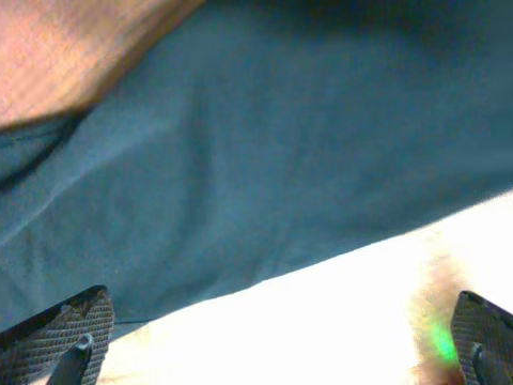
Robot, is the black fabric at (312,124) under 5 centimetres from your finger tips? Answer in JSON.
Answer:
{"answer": false}
